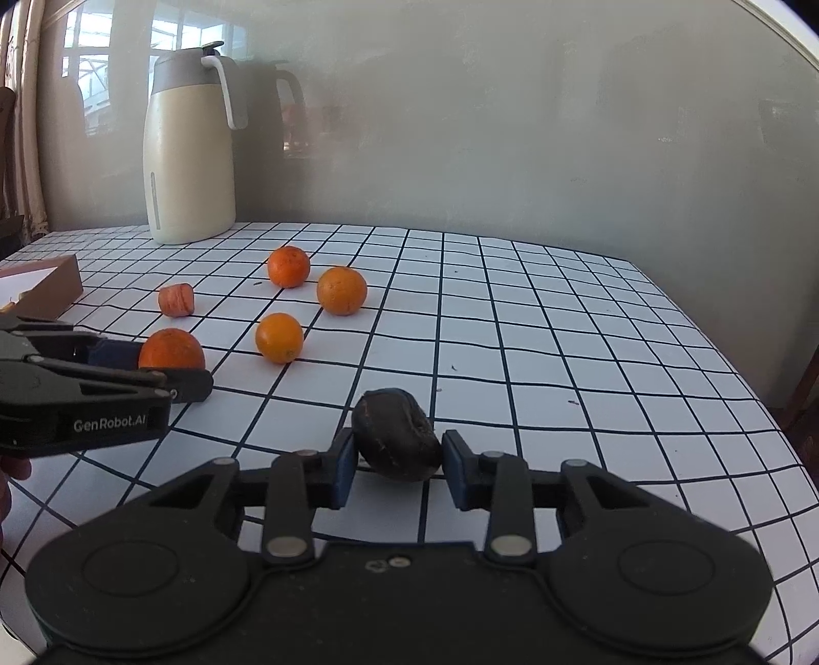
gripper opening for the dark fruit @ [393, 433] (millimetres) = 27
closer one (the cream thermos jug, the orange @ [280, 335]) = orange
